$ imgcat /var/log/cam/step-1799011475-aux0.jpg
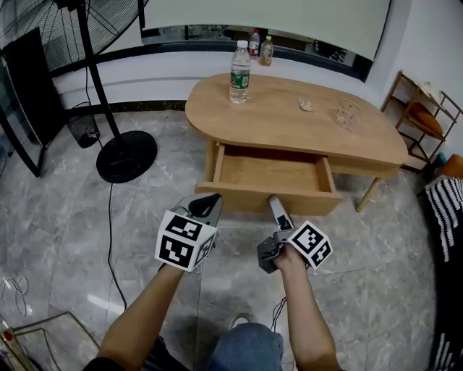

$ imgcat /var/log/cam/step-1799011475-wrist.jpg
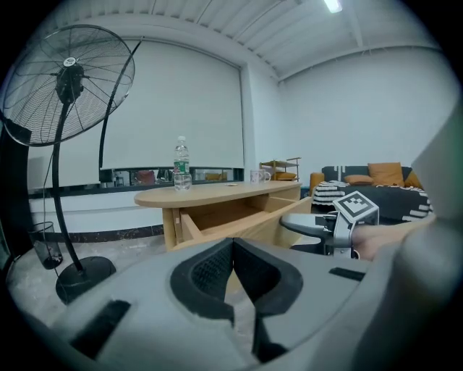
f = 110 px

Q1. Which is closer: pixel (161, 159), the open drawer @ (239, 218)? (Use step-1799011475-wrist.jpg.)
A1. the open drawer @ (239, 218)

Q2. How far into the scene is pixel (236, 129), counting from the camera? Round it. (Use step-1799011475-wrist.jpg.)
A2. 155 centimetres

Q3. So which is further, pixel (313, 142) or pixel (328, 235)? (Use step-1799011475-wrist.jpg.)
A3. pixel (313, 142)

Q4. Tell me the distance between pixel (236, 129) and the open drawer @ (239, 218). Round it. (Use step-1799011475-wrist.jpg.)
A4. 151 centimetres

